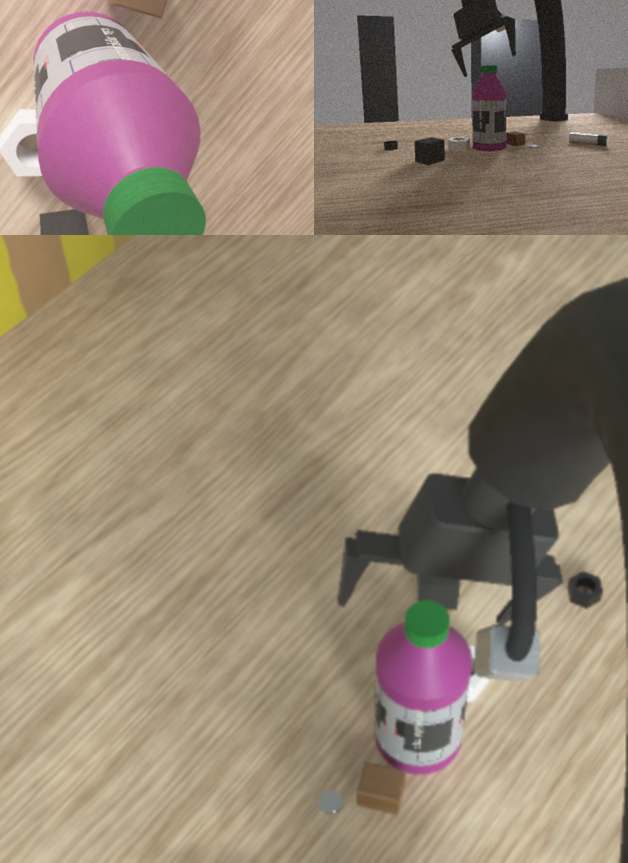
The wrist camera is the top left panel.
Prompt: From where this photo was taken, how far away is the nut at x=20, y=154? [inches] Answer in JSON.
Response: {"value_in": 10.0}

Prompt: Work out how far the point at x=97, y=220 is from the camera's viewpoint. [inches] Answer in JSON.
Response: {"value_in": 12.3}

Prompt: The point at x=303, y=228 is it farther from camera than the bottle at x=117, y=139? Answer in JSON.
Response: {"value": true}

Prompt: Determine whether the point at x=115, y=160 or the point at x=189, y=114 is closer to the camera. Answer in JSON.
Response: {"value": "point at x=115, y=160"}

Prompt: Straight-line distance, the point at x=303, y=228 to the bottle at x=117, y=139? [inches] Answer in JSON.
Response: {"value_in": 13.2}

